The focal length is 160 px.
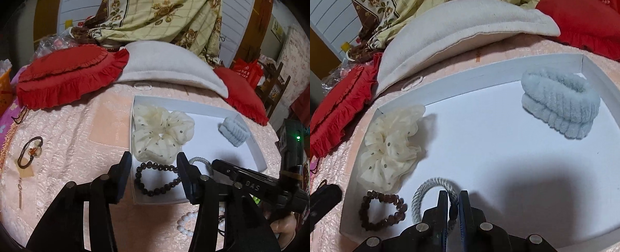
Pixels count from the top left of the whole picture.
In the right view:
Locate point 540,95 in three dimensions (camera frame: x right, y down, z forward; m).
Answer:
(0.070, -0.031, 0.135)

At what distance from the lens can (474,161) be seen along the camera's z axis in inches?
6.04

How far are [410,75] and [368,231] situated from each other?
325 millimetres

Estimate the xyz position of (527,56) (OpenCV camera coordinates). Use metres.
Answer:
(0.083, -0.095, 0.188)

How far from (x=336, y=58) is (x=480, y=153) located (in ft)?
4.484

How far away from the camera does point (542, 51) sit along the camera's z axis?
24.2 cm

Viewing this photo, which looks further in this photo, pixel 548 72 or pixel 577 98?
pixel 548 72

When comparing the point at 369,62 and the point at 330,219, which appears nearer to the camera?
the point at 330,219

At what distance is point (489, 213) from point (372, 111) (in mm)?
298

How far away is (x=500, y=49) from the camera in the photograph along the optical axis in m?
0.290

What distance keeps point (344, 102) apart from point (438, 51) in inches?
9.07

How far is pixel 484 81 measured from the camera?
0.707 ft

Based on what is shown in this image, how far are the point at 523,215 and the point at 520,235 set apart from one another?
1.7 centimetres

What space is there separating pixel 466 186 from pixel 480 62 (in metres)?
0.225

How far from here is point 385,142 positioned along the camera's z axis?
0.183m

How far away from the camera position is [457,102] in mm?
221

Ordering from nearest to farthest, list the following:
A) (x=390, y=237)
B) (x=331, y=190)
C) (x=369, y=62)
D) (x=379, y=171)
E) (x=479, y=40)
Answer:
(x=331, y=190) → (x=390, y=237) → (x=379, y=171) → (x=479, y=40) → (x=369, y=62)

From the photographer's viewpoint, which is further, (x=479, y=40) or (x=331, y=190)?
(x=479, y=40)

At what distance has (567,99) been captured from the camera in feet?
0.359

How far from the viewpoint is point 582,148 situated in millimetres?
122

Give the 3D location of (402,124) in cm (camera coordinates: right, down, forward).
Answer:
(-6.8, -0.4, 16.7)

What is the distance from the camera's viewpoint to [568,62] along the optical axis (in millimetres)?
180

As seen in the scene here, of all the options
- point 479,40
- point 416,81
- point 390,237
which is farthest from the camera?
point 416,81
